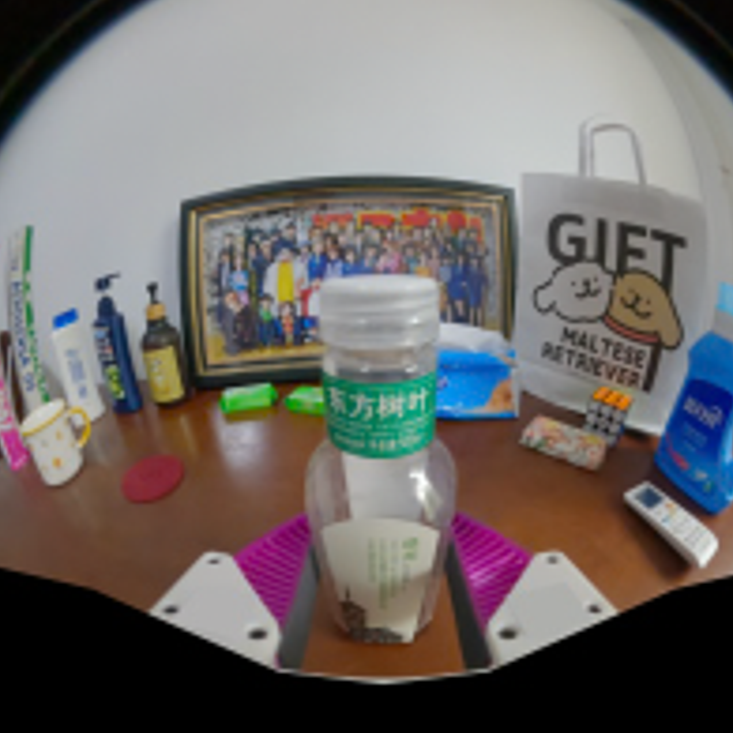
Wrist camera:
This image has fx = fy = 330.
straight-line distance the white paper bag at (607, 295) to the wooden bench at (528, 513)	30 cm
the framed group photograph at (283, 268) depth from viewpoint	52 cm
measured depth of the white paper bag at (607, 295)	34 cm
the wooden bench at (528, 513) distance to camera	25 cm
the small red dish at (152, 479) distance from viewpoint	30 cm
